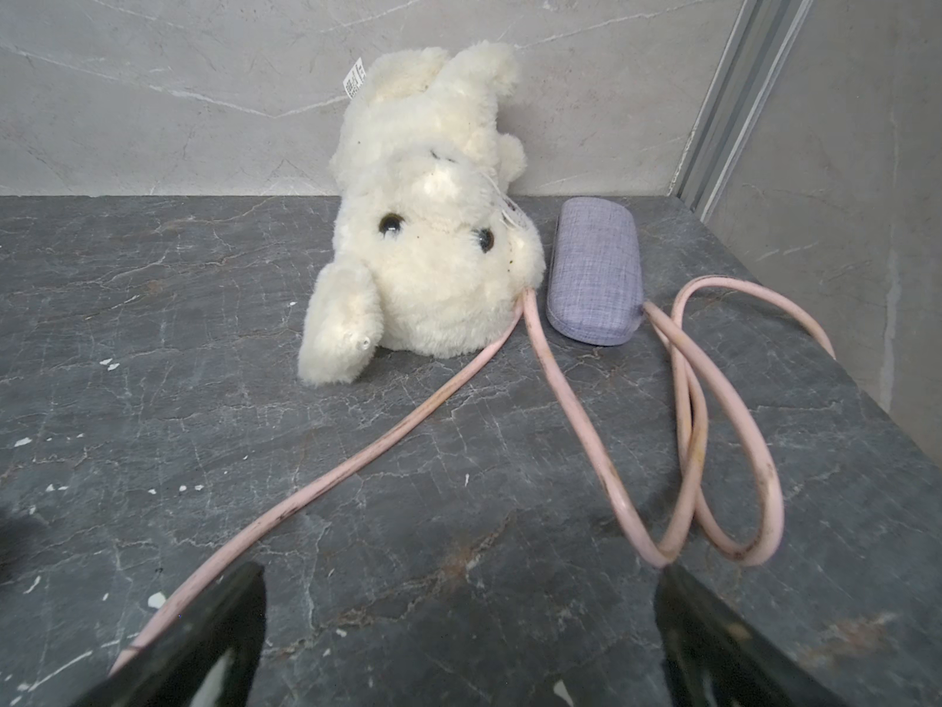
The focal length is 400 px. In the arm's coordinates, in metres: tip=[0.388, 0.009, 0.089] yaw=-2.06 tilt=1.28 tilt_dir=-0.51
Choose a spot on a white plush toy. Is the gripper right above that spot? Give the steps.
White plush toy: at (430, 244)
Going straight down, the gripper lands at: (458, 661)
Error right in the image ≈ -0.020 m
Error up in the image ≈ 0.141 m
Image right, in the arm's axes = (cos(yaw), sin(yaw)) = (cos(-2.06), sin(-2.06)) = (-0.470, -0.883)
Image up, in the arm's axes = (-sin(yaw), cos(yaw)) = (0.883, -0.470)
Move = error right × image right + error up × image up = -0.020 × (-0.470, -0.883) + 0.141 × (0.883, -0.470) = (0.134, -0.049) m
Goal = tip + move = (0.388, 0.009) + (0.134, -0.049) = (0.522, -0.040) m
Length of the move = √(0.134² + (-0.049)²) = 0.143 m
Lined up (within 0.02 m)? 0.143 ≥ 0.02, so no
